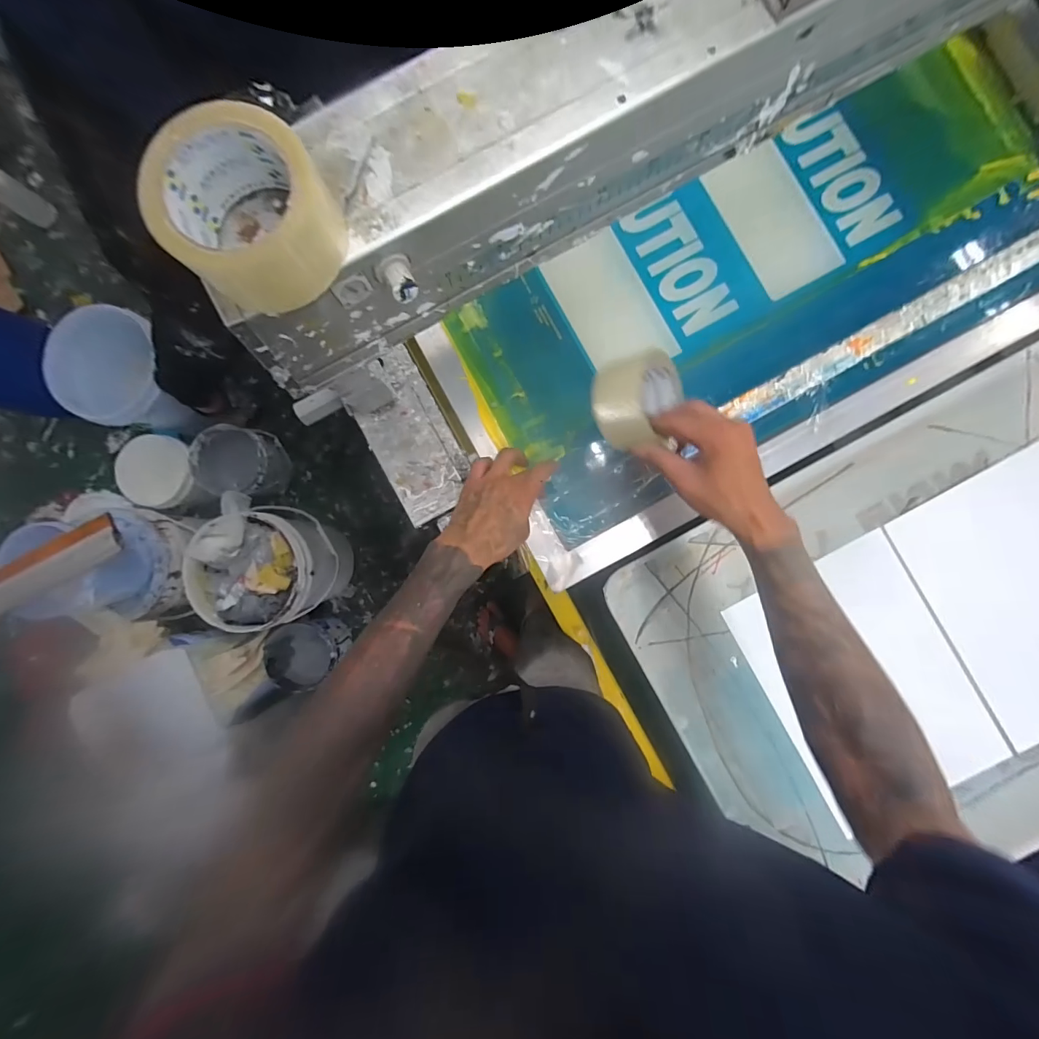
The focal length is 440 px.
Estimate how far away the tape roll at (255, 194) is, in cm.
28.1
